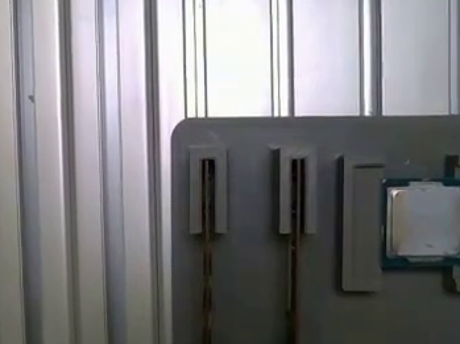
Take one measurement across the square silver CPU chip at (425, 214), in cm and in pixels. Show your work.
Real size ≈ 3.5 cm
Edge pixels: (425, 181), (425, 265)
Size in the image = 265 − 181 = 84 px
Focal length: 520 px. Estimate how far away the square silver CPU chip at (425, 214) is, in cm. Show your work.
Distance = focal length × real size ÷ size in the image = 520 × 3.5 ÷ 84 = 21.7 cm
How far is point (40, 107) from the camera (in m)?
0.240
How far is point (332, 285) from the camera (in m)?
0.229
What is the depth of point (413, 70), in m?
0.229
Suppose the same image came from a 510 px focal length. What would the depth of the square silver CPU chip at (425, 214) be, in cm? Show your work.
Distance = focal length × real size ÷ size in the image = 510 × 3.5 ÷ 84 = 21.2 cm
